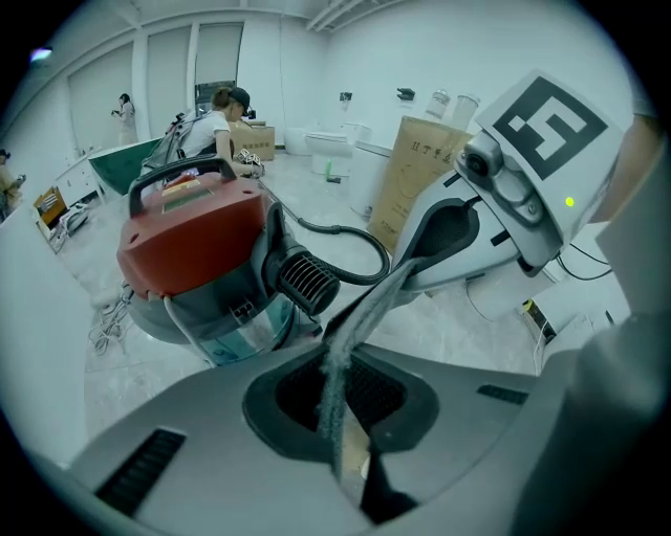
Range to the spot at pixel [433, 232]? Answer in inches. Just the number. 5.3
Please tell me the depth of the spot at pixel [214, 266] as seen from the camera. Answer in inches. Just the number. 5.2
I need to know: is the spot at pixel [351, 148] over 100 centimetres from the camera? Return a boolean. True
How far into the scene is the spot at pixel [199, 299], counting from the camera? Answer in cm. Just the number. 13.2
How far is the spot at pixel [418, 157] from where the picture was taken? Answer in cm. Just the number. 52.6
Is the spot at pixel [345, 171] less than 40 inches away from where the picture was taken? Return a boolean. False
